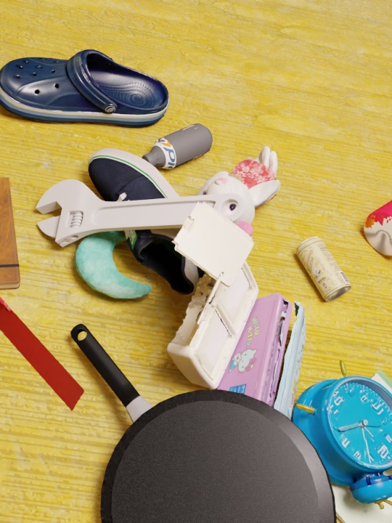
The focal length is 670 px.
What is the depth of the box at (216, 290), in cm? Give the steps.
Opposite edges: (214, 208), (203, 387)
Physical size parallel to the image plane ~ 19.1 cm
Size in the image = sqrt((214 - 203)**2 + (387 - 208)**2) = 179 px
Depth = focal length * physical size / size in the image = 670 * 19.1 / 179 = 71.5 cm
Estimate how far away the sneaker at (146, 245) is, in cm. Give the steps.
Opposite edges: (108, 148), (191, 293)
Physical size parallel to the image plane ~ 20.6 cm
Size in the image = sqrt((191 - 108)**2 + (293 - 148)**2) = 167 px
Depth = focal length * physical size / size in the image = 670 * 20.6 / 167 = 82.6 cm
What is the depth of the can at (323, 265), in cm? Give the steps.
Opposite edges: (304, 240), (340, 296)
Physical size parallel to the image plane ~ 8.7 cm
Size in the image = sqrt((340 - 304)**2 + (296 - 240)**2) = 67 px
Depth = focal length * physical size / size in the image = 670 * 8.7 / 67 = 87.0 cm
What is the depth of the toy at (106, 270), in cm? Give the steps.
Opposite edges: (95, 233), (128, 299)
Physical size parallel to the image plane ~ 9.1 cm
Size in the image = sqrt((128 - 95)**2 + (299 - 233)**2) = 74 px
Depth = focal length * physical size / size in the image = 670 * 9.1 / 74 = 82.4 cm
